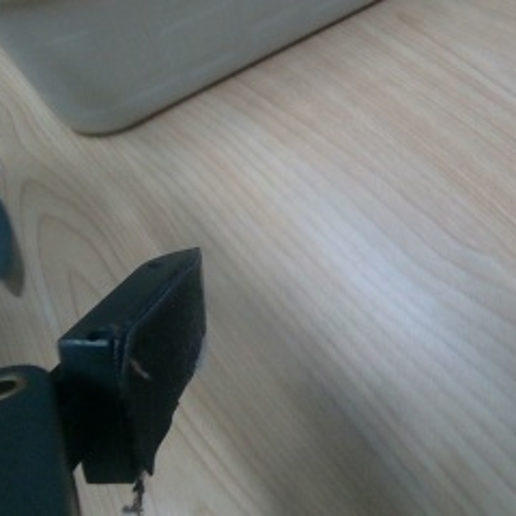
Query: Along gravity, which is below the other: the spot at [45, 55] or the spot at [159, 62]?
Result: The spot at [159, 62] is lower.
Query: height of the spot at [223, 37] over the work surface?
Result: Its height is 2.5 centimetres.
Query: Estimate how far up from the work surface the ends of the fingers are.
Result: The tips are 5.4 centimetres up.
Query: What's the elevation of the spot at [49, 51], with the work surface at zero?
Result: Its height is 4.9 centimetres.
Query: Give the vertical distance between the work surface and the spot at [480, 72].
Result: Its height is 0.0 centimetres.
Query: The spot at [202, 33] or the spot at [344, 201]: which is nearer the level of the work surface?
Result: The spot at [344, 201] is lower.
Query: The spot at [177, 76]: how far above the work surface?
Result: It's 1.7 centimetres up.
